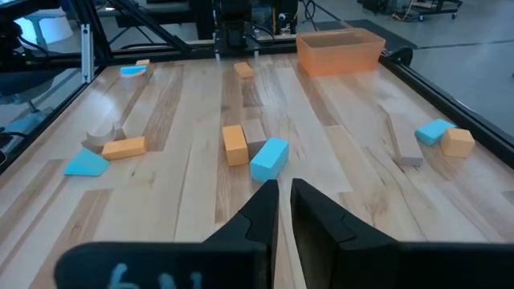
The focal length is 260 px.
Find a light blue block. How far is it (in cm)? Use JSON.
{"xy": [88, 164], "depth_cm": 36.8}
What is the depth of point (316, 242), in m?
0.08
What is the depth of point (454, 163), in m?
0.36
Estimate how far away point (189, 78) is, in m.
0.63
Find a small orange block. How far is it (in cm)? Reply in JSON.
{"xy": [124, 148], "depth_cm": 39.4}
